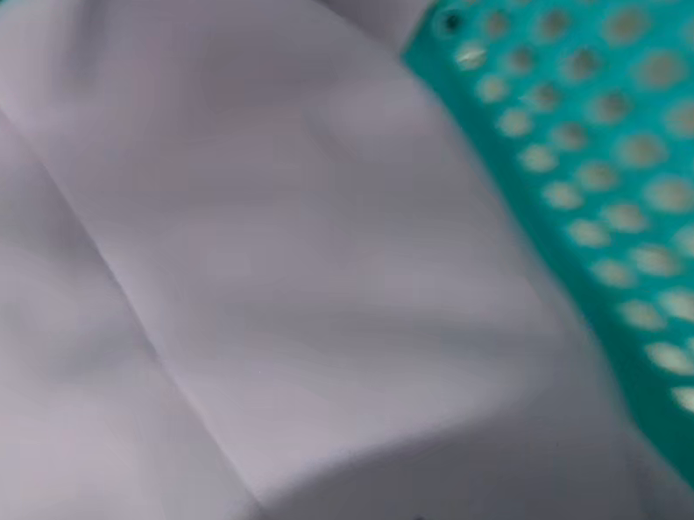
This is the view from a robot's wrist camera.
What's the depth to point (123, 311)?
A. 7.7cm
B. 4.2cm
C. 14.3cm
C
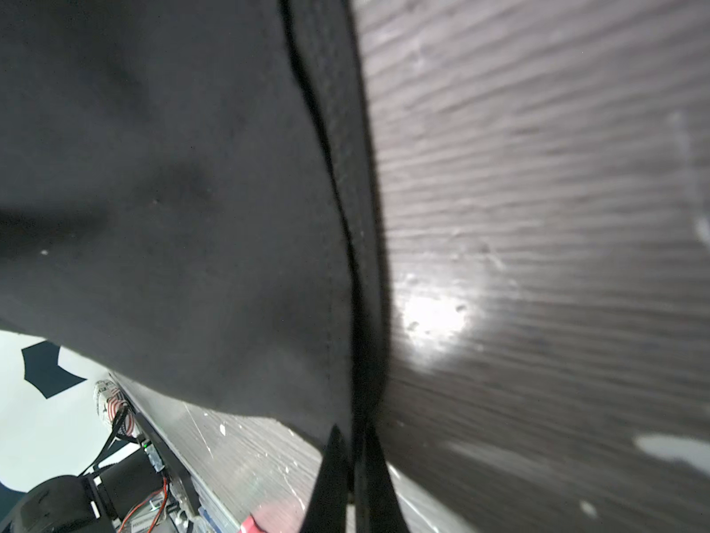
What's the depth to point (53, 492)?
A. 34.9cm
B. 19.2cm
A
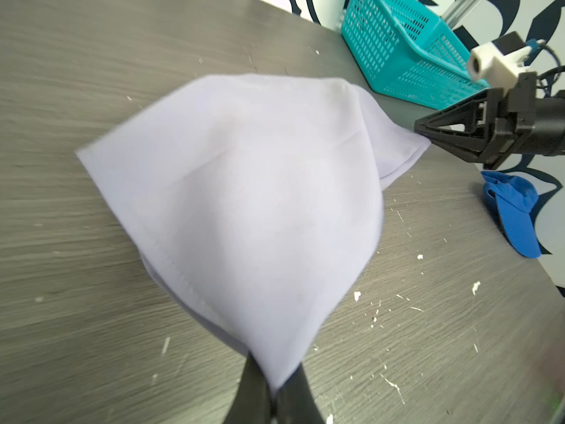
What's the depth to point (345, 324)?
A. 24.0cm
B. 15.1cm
A
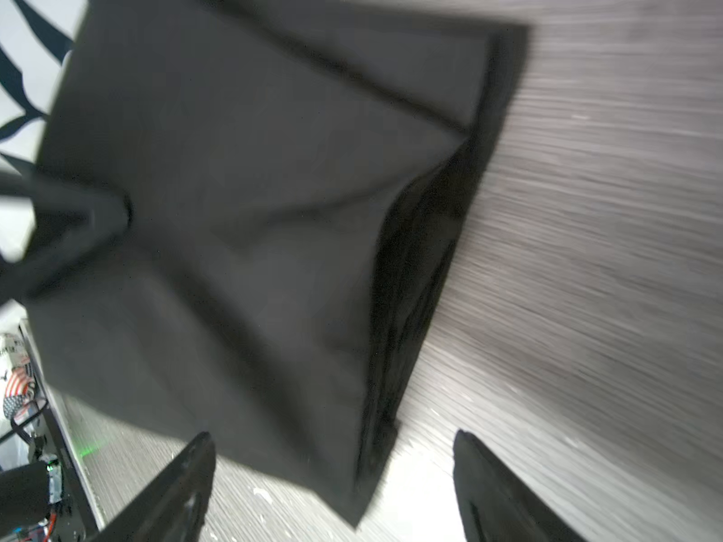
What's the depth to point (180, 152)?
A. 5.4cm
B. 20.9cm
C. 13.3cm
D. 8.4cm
C
